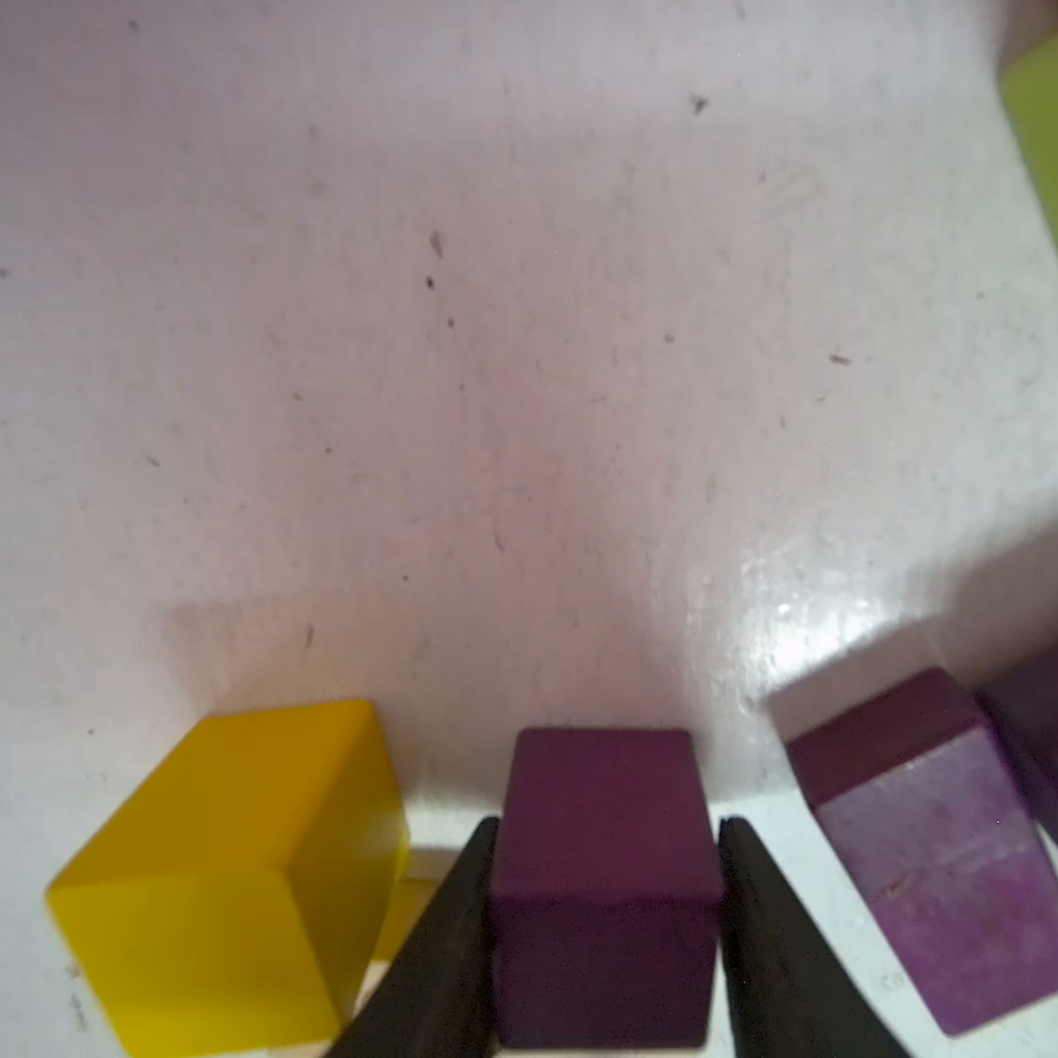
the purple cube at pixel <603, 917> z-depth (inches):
2.8
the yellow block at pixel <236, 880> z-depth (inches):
2.7
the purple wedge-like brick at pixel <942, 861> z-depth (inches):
3.5
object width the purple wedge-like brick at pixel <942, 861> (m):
0.027
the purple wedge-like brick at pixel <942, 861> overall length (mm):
58
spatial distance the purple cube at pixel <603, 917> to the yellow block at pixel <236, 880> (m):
0.043
